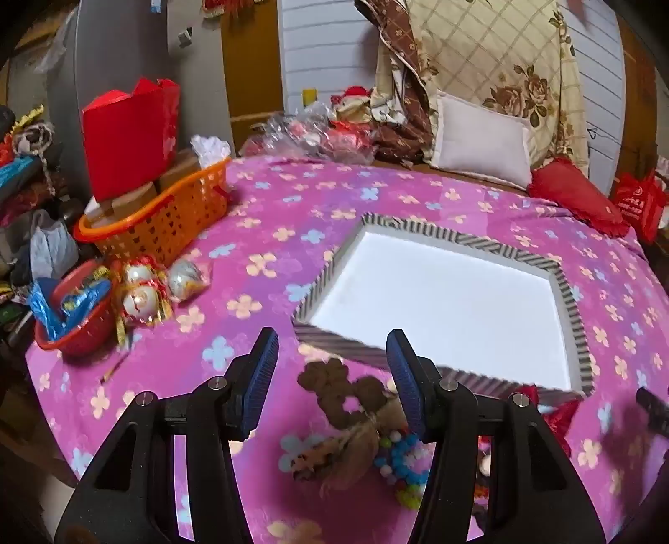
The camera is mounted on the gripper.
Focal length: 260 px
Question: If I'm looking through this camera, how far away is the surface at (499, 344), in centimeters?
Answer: 21.0 cm

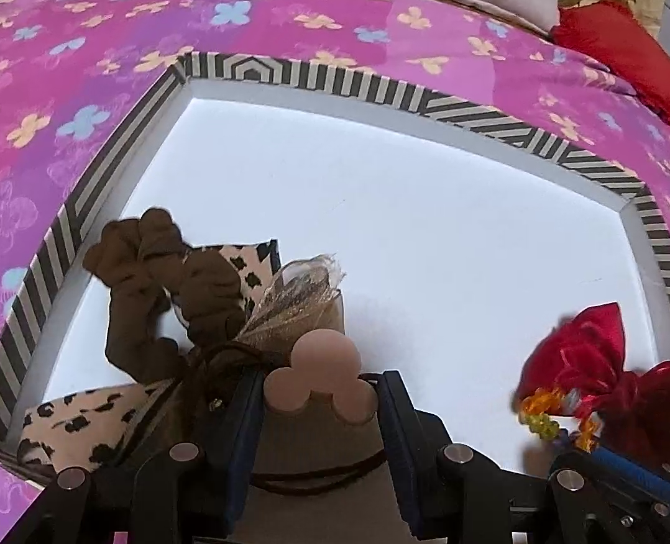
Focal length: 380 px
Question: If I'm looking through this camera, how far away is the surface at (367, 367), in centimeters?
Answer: 14.6 cm

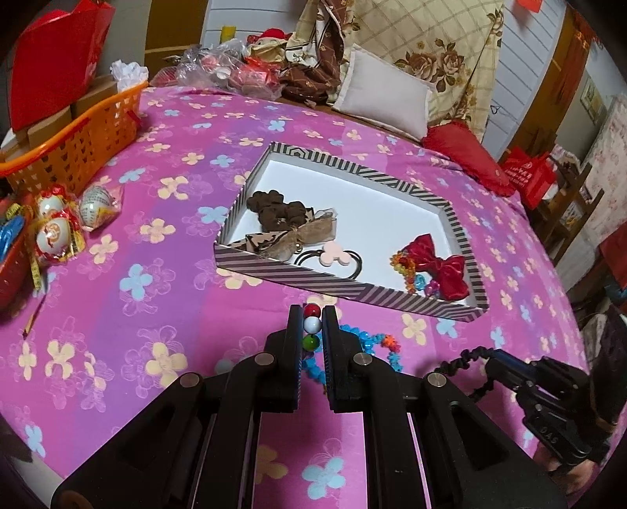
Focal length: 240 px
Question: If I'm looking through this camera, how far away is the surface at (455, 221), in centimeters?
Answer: 35.0 cm

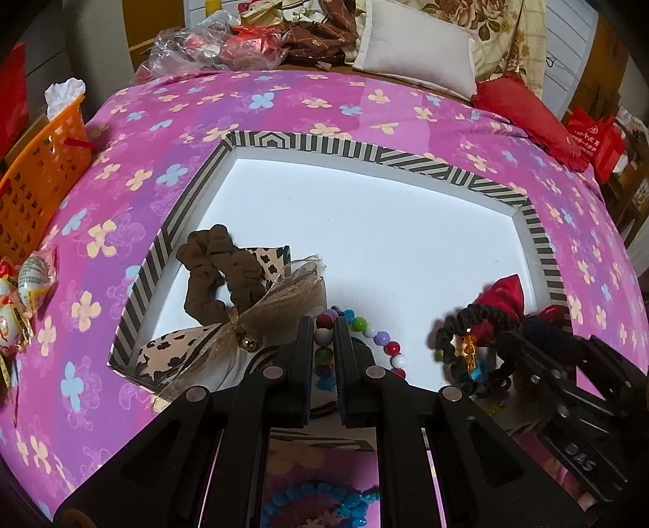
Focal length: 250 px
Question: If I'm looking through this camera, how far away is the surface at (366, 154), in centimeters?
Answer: 21.2 cm

